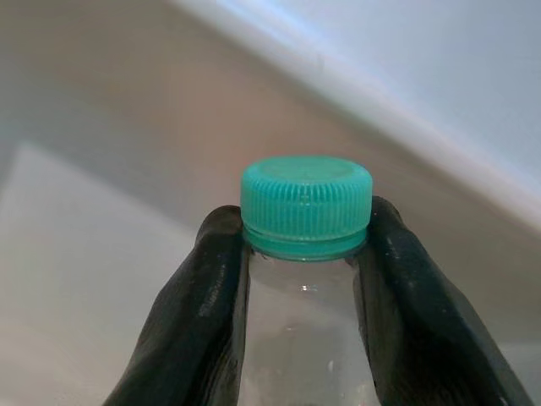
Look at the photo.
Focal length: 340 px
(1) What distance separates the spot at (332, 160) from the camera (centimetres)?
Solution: 8.4 cm
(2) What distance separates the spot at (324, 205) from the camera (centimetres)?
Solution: 6.7 cm
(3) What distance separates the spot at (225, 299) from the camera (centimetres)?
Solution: 6.0 cm
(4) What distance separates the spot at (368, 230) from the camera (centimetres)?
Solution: 7.9 cm
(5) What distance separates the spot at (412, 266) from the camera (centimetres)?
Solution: 6.5 cm
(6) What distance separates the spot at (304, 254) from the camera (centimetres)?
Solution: 7.1 cm
